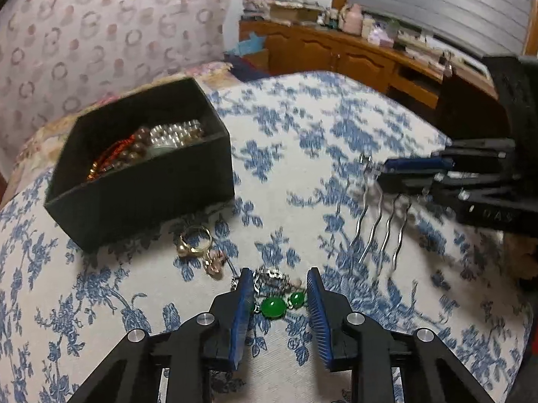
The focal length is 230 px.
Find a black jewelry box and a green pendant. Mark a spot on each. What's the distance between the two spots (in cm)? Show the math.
Black jewelry box: at (103, 210), depth ≈ 11.4 cm
Green pendant: at (273, 308), depth ≈ 12.2 cm
Offset across the image ≈ 12.0 cm
Depth offset = 12.2 - 11.4 = 0.8 cm
Total distance = √(offset across the image² + depth offset²) = √(12.0² + 0.8²) = 12.0 cm
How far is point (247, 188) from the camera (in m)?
0.178
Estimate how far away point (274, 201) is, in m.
0.172
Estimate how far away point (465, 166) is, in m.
0.145
